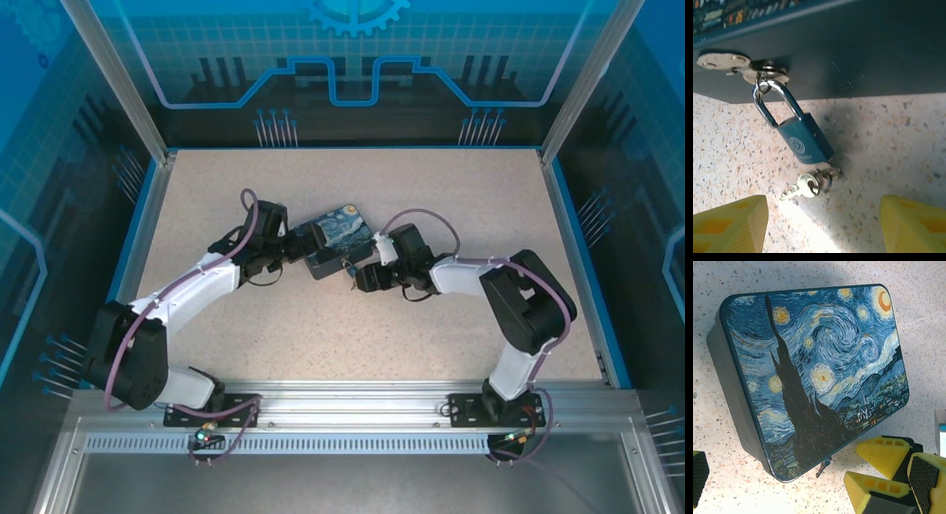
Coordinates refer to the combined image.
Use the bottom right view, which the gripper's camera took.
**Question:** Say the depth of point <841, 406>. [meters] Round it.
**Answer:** Close to 0.17m.

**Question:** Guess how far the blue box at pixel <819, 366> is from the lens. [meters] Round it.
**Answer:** Roughly 0.16m.

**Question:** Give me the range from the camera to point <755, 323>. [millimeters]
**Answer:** 130mm or so.

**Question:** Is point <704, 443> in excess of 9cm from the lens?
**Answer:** yes

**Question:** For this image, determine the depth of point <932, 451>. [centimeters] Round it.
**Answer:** 42cm, roughly.

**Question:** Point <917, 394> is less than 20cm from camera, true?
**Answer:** no

